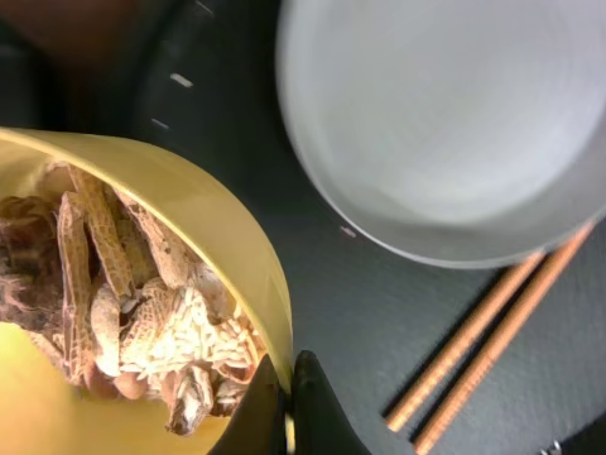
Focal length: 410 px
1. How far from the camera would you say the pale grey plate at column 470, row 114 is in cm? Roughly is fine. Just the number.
22
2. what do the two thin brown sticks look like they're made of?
probably wood
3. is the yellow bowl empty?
no, it has a pile of mixed bits in it.
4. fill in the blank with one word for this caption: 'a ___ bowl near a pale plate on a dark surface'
yellow
